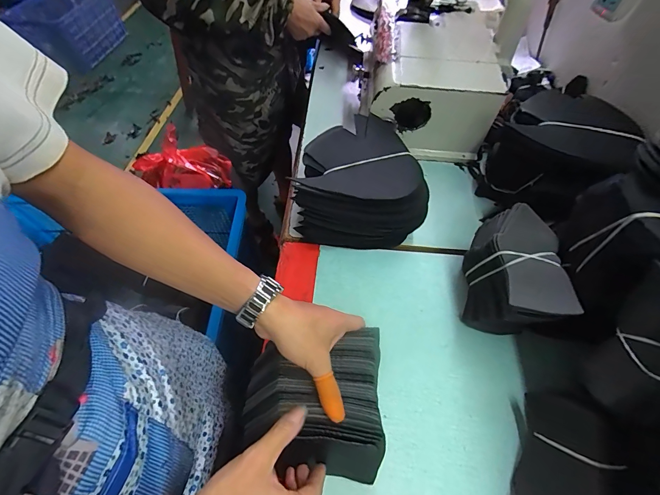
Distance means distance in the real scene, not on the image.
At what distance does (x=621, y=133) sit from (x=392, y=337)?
442mm

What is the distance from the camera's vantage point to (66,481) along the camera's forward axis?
8.99 inches

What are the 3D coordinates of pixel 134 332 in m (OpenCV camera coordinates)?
(-0.214, 0.094, 0.354)

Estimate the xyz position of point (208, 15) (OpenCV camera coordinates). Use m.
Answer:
(-0.220, -0.423, 0.589)

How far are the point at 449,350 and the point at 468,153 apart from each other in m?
0.40

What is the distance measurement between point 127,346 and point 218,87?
2.230 ft

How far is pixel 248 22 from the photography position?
0.61 metres

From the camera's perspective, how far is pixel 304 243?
517 millimetres

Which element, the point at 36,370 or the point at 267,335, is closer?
the point at 36,370

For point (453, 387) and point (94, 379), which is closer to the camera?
point (94, 379)

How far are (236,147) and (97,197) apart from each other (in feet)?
2.38

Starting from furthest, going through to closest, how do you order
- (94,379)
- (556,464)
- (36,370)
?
1. (556,464)
2. (94,379)
3. (36,370)

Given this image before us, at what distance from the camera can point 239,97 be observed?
812mm

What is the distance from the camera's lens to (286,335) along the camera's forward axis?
31.7 cm

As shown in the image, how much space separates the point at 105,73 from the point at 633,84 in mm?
2612

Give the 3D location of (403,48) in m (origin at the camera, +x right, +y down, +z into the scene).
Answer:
(0.137, -0.371, 0.601)

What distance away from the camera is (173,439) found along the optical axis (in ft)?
1.11

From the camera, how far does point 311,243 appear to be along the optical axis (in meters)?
0.52

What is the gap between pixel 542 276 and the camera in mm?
373

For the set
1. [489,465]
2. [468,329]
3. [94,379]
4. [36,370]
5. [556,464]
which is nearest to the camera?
[36,370]

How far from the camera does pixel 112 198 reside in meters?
0.28

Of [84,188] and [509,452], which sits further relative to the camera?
[509,452]

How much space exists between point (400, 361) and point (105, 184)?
0.38 m
